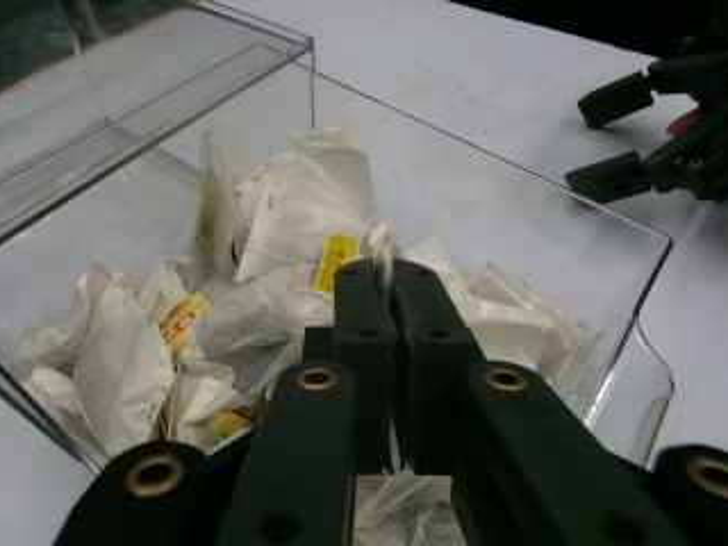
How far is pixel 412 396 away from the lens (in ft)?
0.263

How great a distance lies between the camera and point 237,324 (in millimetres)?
155

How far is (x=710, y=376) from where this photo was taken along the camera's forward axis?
0.233 meters

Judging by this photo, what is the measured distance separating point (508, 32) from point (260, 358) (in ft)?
1.317

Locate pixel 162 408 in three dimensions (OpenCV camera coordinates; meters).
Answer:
(-0.061, 0.041, 0.145)

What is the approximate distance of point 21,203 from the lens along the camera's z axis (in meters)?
0.272

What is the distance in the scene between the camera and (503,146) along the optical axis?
13.27 inches

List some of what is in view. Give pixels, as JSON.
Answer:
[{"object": "clear box", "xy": [487, 160]}]

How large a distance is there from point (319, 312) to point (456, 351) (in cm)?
8.8

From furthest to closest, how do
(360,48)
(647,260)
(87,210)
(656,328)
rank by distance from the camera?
1. (360,48)
2. (87,210)
3. (656,328)
4. (647,260)

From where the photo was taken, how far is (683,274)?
0.271 metres

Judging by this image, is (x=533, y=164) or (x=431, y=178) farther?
(x=533, y=164)

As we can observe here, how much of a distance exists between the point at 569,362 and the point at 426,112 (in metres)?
0.245

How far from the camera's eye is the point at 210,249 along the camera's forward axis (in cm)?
19.2

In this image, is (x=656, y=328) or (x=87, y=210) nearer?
(x=656, y=328)

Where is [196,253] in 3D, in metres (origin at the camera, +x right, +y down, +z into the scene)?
(-0.069, -0.008, 0.201)

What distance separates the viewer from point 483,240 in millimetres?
190

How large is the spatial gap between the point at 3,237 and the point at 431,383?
112 mm
